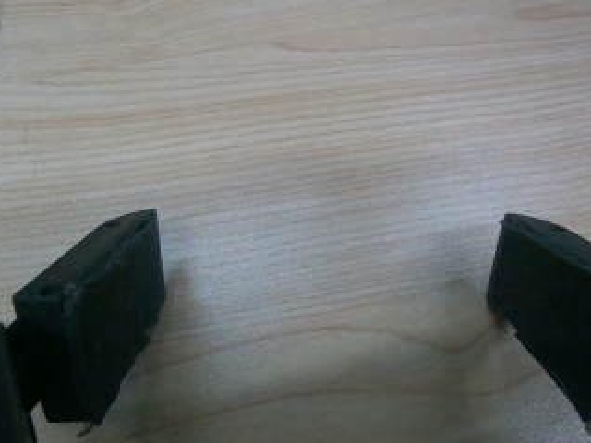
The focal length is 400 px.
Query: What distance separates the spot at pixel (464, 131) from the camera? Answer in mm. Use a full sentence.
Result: The z-distance from the camera to the spot at pixel (464, 131) is 142 millimetres.
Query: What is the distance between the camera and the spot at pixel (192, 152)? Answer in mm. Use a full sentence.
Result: Seen from the camera, the spot at pixel (192, 152) lies at a depth of 134 millimetres.
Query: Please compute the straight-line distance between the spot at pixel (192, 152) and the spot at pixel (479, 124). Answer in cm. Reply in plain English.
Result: Straight-line distance, the spot at pixel (192, 152) to the spot at pixel (479, 124): 10.1 centimetres.
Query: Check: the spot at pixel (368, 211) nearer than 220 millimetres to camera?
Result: Yes.
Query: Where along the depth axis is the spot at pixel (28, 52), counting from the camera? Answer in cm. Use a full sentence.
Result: The z-distance from the camera to the spot at pixel (28, 52) is 14.8 centimetres.
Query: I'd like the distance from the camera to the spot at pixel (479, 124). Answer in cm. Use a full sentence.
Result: From the lens, the spot at pixel (479, 124) is about 14.3 centimetres away.
